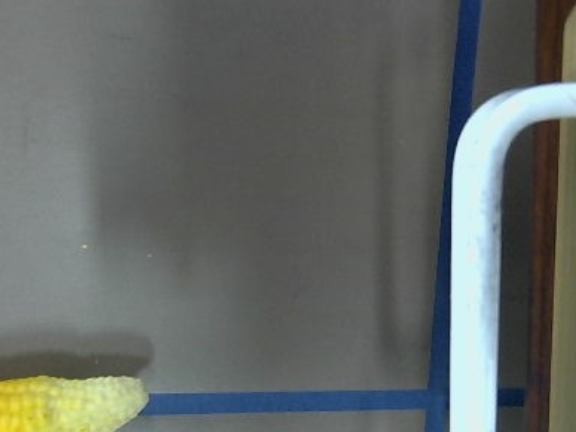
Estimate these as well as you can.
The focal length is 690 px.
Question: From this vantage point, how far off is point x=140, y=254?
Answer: 287 mm

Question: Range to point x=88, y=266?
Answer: 284 mm

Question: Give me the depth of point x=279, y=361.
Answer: 302 mm

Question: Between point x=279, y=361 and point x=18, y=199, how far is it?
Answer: 128 mm

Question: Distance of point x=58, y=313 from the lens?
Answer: 284 mm

